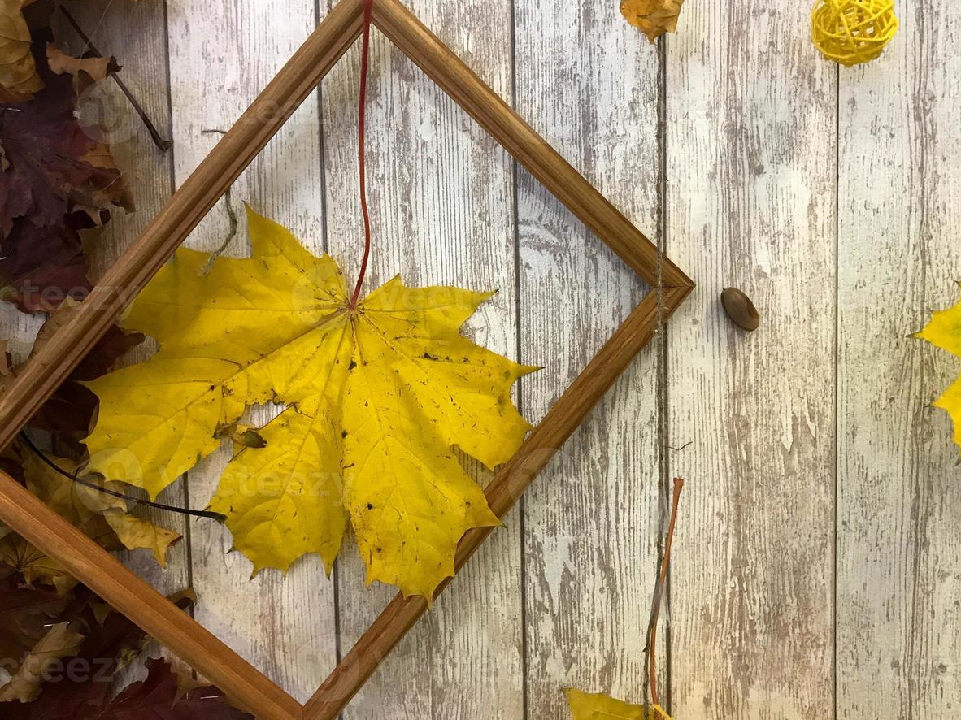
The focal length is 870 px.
Looking at this photo, what's the depth of the yellow wicker ball? A rough figure will do.
Answer:
Around 40 centimeters
distance camera the thin dark twig on leaf @ column 115, row 493
A rough figure will do.
Answer:
Around 44 centimeters
The surface at column 263, row 592 — depth? A rough figure will do.
Answer:
Around 46 centimeters
Compute the depth of the brown stem @ column 362, row 133 in camera coordinates. A rough figure will do.
Answer:
Around 42 centimeters
What's the z-distance of the surface at column 558, row 254 from the camera? A rough figure will do.
Answer:
Around 45 centimeters
Under 70 centimeters from the camera, the surface at column 748, row 583?
Answer:
Yes
What's the depth to the surface at column 897, row 566? A rough figure will do.
Answer:
Around 46 centimeters
